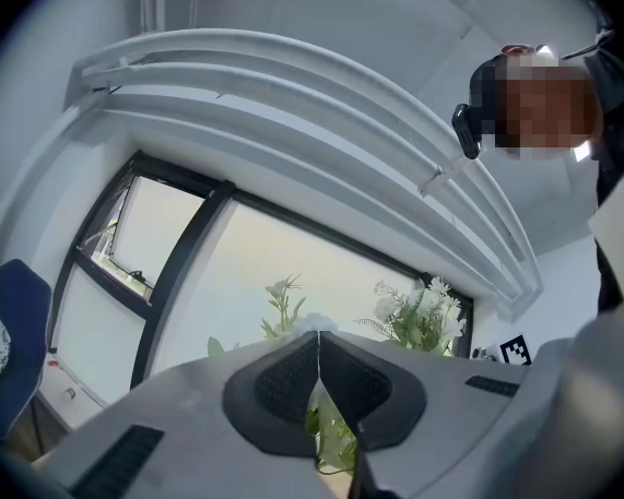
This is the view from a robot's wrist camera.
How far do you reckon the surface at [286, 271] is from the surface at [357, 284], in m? 0.49 m
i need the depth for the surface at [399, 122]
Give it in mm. 577 mm
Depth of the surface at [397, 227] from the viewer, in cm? 90 cm
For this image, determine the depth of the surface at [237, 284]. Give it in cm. 87 cm
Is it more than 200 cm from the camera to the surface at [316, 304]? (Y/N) N
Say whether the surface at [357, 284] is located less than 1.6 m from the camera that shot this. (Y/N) Y
